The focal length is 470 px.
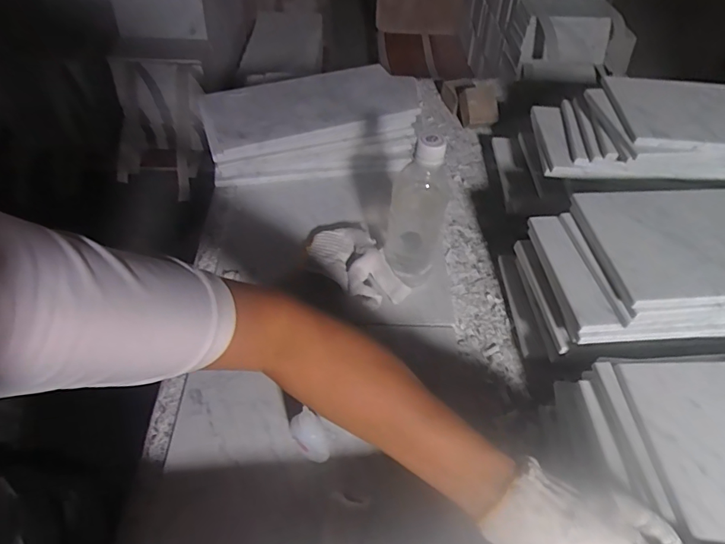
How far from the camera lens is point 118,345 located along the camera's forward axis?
248mm

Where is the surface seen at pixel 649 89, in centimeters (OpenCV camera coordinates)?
(38.4, -24.4, 62.4)

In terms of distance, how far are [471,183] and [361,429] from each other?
53.2 cm

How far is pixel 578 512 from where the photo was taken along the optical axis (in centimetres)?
29.8

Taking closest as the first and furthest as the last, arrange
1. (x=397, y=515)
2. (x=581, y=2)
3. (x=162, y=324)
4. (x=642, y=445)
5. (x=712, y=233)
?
1. (x=162, y=324)
2. (x=642, y=445)
3. (x=397, y=515)
4. (x=712, y=233)
5. (x=581, y=2)

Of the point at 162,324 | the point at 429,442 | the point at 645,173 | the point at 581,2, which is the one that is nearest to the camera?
the point at 162,324

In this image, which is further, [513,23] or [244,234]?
[513,23]

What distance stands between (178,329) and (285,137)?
46.0 cm

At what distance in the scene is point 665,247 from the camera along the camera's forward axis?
1.545 ft

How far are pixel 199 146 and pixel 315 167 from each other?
121.4 centimetres

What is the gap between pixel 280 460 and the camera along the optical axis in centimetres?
46.1

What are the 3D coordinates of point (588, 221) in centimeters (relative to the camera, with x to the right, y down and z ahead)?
(23.8, -5.3, 49.3)

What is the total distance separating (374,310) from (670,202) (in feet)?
1.145

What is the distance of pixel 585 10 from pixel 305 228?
4.959ft

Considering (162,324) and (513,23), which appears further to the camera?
(513,23)

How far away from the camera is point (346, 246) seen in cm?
62.5

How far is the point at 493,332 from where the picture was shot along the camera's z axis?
1.902 ft

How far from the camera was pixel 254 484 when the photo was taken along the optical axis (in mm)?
444

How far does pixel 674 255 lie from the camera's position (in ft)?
1.527

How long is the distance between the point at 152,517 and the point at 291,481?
0.134m

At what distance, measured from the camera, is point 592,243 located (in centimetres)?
48.6

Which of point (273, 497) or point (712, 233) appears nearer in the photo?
point (273, 497)

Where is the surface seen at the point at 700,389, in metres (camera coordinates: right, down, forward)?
(0.294, 0.102, 0.406)
